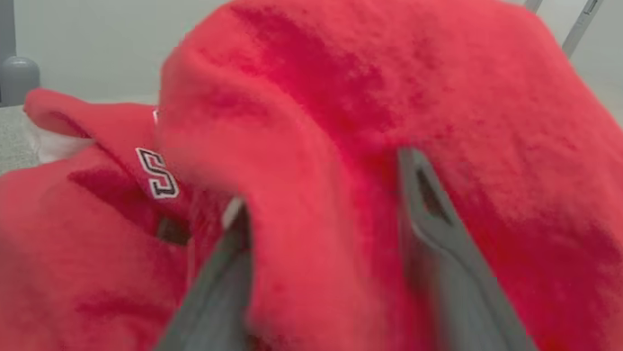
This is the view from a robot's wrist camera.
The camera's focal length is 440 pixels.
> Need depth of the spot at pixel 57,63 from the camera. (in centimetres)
~55.5 cm
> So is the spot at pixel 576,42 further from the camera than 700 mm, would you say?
yes
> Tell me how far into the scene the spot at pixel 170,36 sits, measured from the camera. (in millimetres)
~609 mm
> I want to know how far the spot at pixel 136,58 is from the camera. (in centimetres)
~60.6 cm
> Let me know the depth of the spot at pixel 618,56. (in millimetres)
~975 mm
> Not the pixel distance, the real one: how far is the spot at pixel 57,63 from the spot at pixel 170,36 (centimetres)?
~14.0 cm
